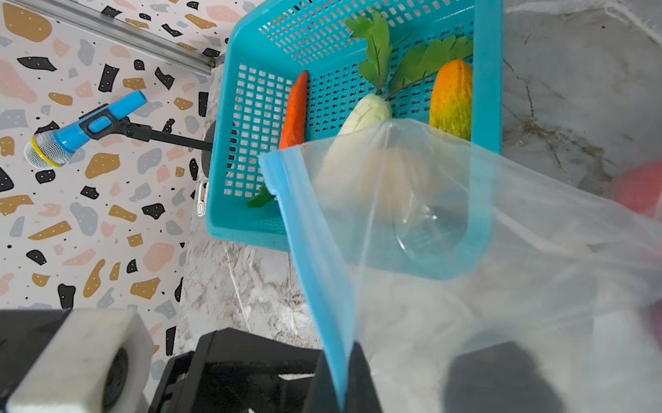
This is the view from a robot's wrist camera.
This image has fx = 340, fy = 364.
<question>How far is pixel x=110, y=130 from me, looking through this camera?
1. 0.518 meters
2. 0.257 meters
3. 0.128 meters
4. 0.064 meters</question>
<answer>1. 0.518 meters</answer>
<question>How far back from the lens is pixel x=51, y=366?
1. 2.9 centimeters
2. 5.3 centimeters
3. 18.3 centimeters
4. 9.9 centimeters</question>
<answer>4. 9.9 centimeters</answer>
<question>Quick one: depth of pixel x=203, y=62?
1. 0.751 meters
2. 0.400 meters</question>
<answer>1. 0.751 meters</answer>
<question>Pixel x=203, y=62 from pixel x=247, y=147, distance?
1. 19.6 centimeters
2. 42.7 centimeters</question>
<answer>2. 42.7 centimeters</answer>
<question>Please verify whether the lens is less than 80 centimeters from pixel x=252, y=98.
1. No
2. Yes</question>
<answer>2. Yes</answer>
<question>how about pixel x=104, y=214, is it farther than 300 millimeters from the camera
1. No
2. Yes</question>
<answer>2. Yes</answer>
